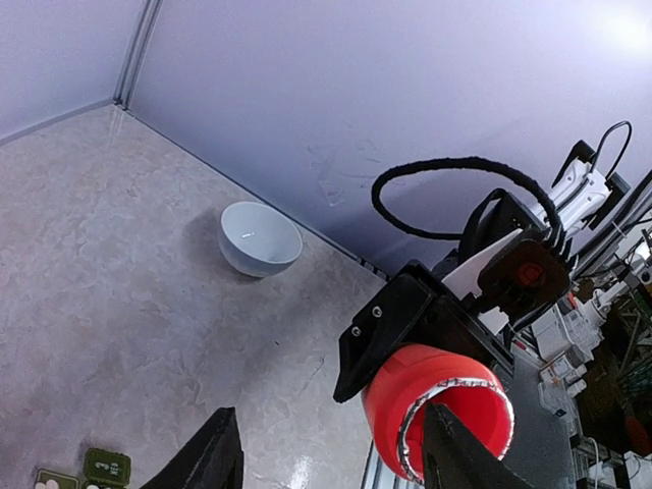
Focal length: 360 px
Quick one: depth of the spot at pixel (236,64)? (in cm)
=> 61.4cm
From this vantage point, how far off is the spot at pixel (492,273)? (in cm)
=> 16.9cm
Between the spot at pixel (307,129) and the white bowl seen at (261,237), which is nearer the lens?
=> the white bowl seen at (261,237)
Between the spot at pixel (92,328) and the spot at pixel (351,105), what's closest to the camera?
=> the spot at pixel (92,328)
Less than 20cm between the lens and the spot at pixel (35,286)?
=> no
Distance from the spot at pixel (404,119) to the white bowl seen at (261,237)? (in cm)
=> 32.2cm
